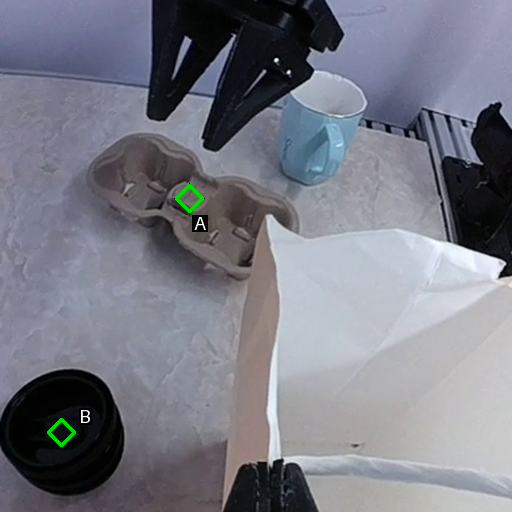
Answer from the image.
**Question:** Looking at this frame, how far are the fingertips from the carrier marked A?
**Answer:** About 360 mm.

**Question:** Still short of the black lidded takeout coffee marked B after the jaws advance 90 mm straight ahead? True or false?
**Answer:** True.

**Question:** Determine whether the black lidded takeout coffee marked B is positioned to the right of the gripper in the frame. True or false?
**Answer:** False.

